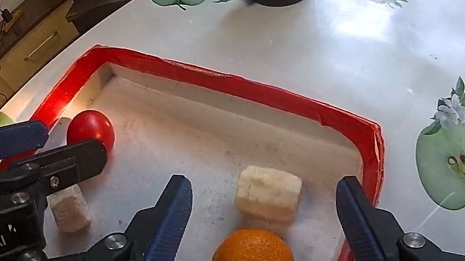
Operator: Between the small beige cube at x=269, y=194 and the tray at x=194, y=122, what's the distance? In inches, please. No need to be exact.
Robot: 3 inches.
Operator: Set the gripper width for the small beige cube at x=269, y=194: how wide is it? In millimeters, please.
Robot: 28 millimeters.
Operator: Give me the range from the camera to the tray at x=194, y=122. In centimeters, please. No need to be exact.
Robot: 18 centimeters.
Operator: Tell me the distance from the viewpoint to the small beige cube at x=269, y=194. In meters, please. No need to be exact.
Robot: 0.13 meters.
